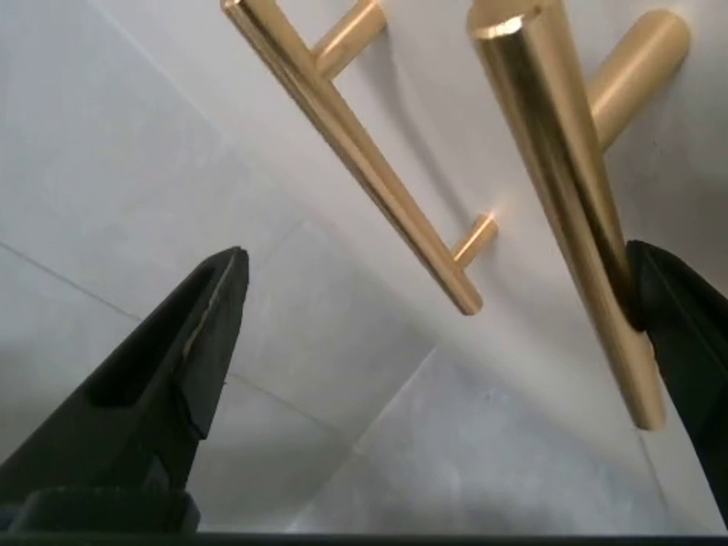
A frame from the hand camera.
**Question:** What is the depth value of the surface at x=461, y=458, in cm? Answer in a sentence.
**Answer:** The surface at x=461, y=458 appears at a camera distance of 76.1 cm.

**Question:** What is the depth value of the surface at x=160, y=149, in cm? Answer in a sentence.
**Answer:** The surface at x=160, y=149 appears at a camera distance of 52.7 cm.

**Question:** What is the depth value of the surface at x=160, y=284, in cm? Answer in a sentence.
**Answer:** The surface at x=160, y=284 appears at a camera distance of 59.1 cm.

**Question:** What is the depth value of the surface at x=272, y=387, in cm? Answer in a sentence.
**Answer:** The surface at x=272, y=387 appears at a camera distance of 73.1 cm.

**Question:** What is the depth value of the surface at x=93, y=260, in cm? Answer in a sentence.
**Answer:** The surface at x=93, y=260 appears at a camera distance of 54.7 cm.

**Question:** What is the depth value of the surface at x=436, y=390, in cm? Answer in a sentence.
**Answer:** The surface at x=436, y=390 appears at a camera distance of 83.3 cm.

